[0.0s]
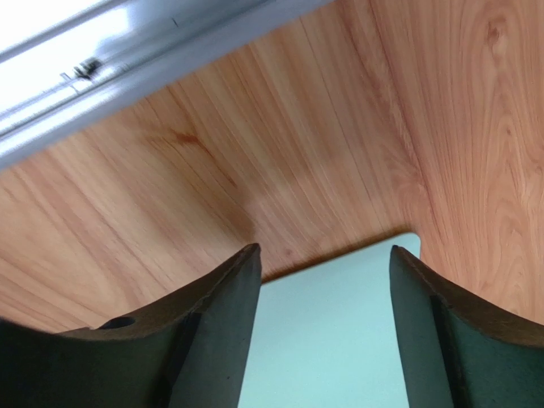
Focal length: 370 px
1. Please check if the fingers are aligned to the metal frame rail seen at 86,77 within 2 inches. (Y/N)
N
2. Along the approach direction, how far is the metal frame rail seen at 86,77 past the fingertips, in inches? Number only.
0.5
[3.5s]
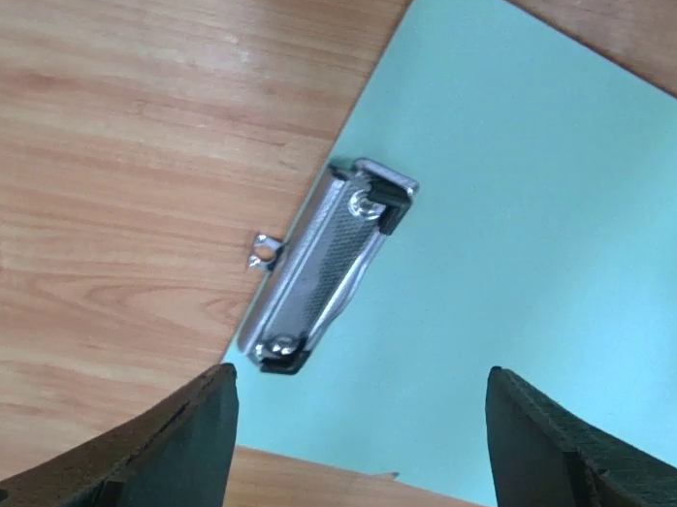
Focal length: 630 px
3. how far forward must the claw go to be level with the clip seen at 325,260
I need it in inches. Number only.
2.9
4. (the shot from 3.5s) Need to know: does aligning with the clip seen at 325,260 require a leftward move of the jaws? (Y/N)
Y
